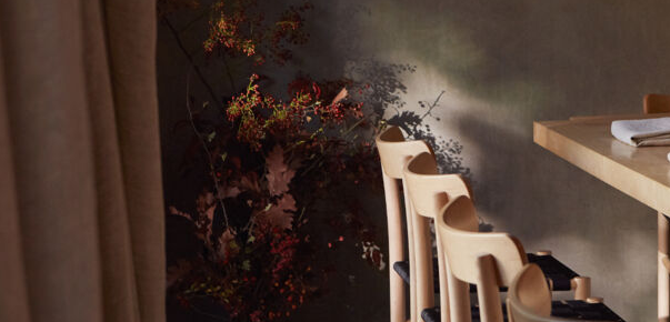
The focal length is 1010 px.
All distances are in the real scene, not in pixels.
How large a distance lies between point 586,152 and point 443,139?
5.54 ft

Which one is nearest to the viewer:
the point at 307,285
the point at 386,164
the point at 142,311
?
the point at 142,311

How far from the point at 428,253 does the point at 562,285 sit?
37 cm

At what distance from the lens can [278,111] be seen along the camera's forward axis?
379cm

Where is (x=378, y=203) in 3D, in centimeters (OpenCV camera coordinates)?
(18, 17, 413)

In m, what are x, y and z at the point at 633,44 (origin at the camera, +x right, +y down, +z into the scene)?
(1.23, -0.48, 4.05)

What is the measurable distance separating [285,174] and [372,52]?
715mm

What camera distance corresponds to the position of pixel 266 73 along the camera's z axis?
13.3 ft

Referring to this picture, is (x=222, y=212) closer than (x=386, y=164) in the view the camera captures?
No

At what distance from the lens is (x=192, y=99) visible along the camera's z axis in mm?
4065

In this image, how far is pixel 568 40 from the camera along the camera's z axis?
406 centimetres

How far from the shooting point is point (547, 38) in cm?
406

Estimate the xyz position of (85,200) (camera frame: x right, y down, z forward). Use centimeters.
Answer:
(-19, 3, 79)

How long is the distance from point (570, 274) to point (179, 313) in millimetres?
2147

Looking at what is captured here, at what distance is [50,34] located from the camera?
2.49 feet

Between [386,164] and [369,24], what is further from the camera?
[369,24]

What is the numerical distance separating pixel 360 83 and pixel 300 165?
17.9 inches

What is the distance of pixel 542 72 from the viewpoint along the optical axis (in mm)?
4073

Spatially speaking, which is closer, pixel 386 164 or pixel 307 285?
pixel 386 164

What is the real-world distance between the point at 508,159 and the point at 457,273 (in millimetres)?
2671

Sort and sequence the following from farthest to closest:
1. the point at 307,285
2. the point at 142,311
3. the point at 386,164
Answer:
the point at 307,285 > the point at 386,164 > the point at 142,311

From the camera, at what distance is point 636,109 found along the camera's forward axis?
4.10 metres

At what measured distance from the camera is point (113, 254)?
872 millimetres
